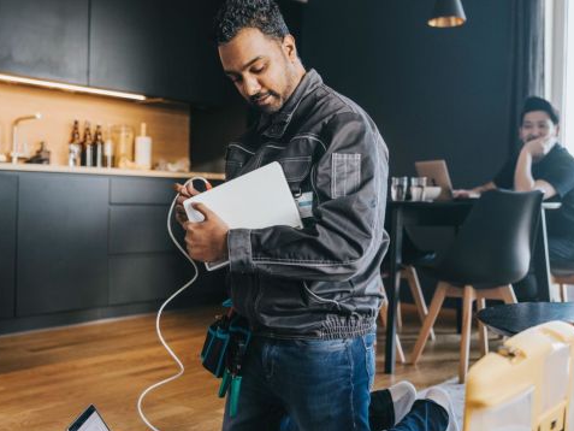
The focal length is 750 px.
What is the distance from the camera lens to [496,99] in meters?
4.59

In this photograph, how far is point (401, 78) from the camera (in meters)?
5.02

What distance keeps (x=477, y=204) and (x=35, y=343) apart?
2.13 meters

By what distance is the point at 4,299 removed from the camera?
366cm

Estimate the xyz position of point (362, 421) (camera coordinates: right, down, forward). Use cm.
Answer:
(14, 39, 144)

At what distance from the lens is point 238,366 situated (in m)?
1.53

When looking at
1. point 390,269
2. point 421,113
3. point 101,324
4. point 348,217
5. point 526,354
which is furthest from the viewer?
point 421,113

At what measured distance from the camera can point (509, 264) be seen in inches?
123

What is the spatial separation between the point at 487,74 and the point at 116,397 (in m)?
3.06

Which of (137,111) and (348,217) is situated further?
(137,111)

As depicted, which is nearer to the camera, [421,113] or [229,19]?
[229,19]

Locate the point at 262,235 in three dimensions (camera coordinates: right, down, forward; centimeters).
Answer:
(-4, 4, 134)

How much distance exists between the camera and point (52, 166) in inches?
152

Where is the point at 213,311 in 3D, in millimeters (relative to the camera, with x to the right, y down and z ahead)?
(-459, 597, 4695)

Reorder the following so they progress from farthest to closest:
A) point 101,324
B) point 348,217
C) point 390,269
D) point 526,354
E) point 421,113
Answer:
1. point 421,113
2. point 101,324
3. point 390,269
4. point 348,217
5. point 526,354

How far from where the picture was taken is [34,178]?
3.78m

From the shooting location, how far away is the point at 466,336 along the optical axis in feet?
10.2

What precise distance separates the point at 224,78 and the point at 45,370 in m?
2.70

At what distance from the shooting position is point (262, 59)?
141 cm

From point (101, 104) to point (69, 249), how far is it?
4.20 ft

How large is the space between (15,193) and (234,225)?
2622 millimetres

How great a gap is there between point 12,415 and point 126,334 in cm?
142

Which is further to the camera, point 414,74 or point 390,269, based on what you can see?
point 414,74
